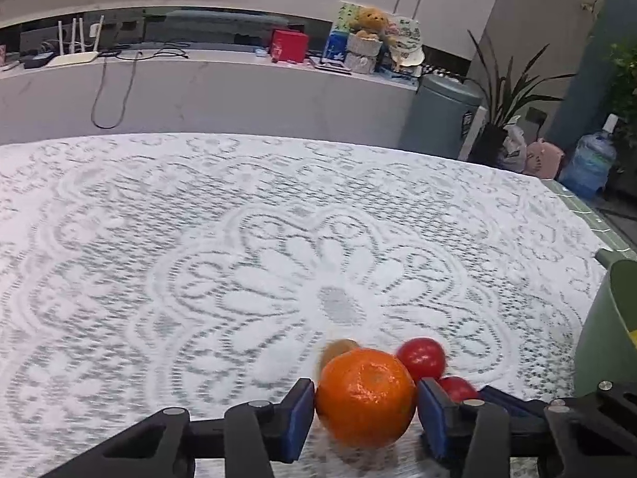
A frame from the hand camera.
Between the small red tomato at (421, 354) and the image centre, which has the larger pixel x-coordinate, the object or the centre?
(A) the centre
(B) the object
Answer:
(B)
Suppose a robot must pull the small red tomato at (421, 354), not push it, so it lines up with the image centre. Which side of the small red tomato at (421, 354) should the gripper hold, left or right?
(A) right
(B) left
Answer:
(B)
